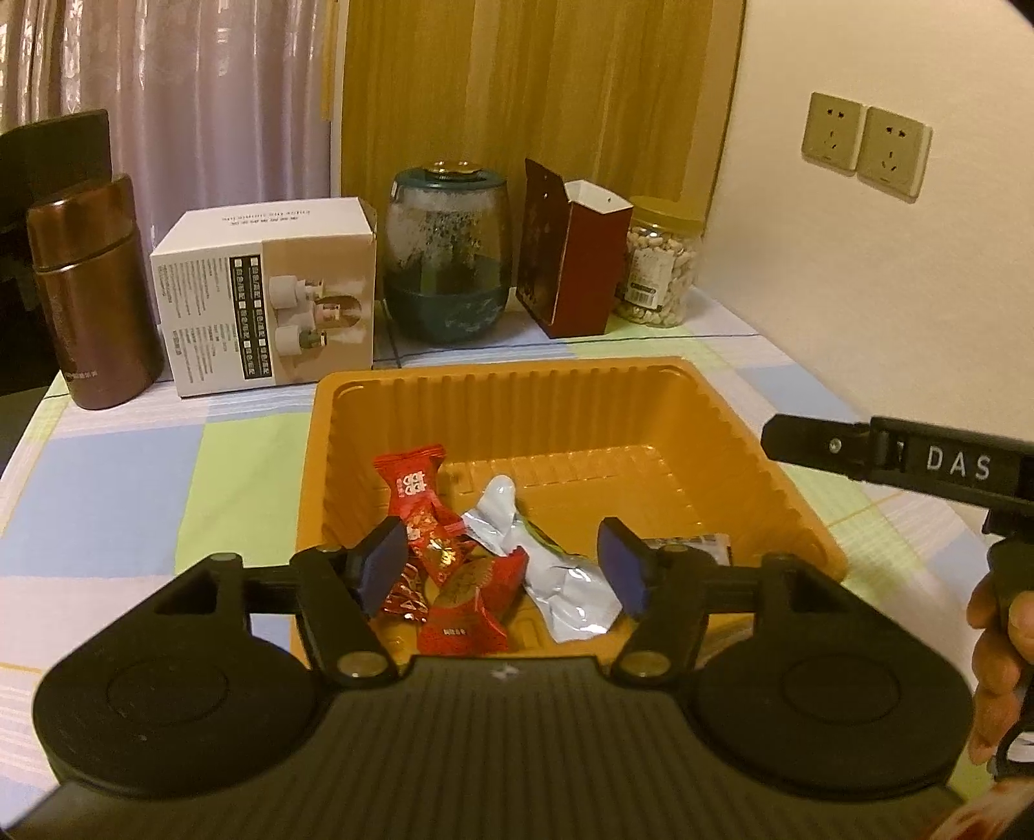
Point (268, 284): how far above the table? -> 94 millimeters
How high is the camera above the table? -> 235 millimeters
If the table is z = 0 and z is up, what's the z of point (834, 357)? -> 37 millimeters
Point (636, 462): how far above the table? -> 0 millimeters
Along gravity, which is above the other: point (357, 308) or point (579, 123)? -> Point (579, 123)
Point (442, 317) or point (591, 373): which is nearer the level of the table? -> Point (442, 317)
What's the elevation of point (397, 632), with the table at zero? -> 0 millimeters
